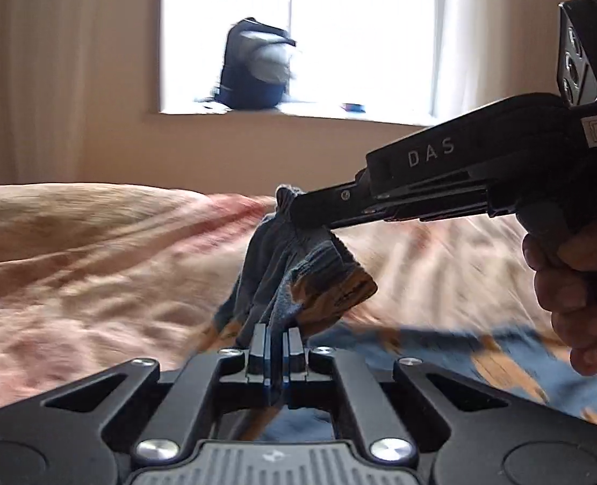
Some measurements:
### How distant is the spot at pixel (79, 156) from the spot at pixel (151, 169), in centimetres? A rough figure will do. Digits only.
35

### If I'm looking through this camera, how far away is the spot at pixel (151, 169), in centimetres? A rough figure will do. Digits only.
168

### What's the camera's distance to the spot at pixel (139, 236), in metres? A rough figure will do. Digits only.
0.45

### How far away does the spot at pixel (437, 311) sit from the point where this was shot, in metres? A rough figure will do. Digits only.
0.39

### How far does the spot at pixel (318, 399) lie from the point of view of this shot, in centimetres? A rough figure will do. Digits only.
9

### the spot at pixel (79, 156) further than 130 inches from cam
No

